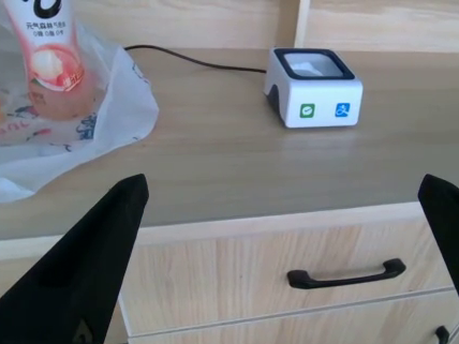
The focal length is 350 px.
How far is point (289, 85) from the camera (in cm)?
39.4
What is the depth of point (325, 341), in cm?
45.1
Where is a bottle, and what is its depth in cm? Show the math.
Pixel: (42, 17)
Opposite edges: (24, 63), (78, 49)
Span in pixels = √((78 - 24)² + (63 - 49)²) = 56 px
Actual span ≈ 5.5 cm
Depth = focal length · actual span / span in pixels = 350 · 5.5 / 56 = 34.4 cm
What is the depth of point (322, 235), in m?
0.323
